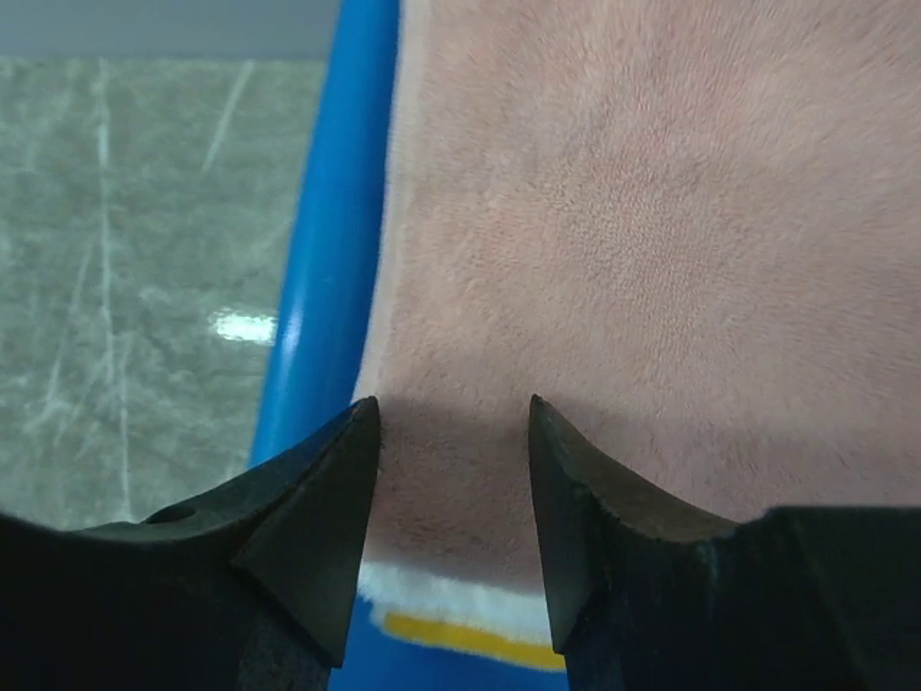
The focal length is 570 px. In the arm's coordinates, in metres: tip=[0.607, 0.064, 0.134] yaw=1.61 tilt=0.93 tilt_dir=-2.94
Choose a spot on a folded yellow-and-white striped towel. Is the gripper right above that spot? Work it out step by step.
Folded yellow-and-white striped towel: pixel (433, 605)
Where the gripper would land: (452, 413)
Error right in the picture ≈ -0.011 m
Error up in the picture ≈ -0.061 m
Picture right, in the arm's axes = (cos(yaw), sin(yaw)) = (cos(1.61), sin(1.61)) = (-0.039, 0.999)
Picture up, in the arm's axes = (-sin(yaw), cos(yaw)) = (-0.999, -0.039)
Move = error right × picture right + error up × picture up = -0.011 × (-0.039, 0.999) + (-0.061) × (-0.999, -0.039) = (0.061, -0.009) m
Goal = tip + move = (0.607, 0.064) + (0.061, -0.009) = (0.668, 0.055) m
Distance to move = √(0.061² + (-0.009)²) = 0.062 m
Lined up (within 0.02 m)? 0.062 ≥ 0.02, so no
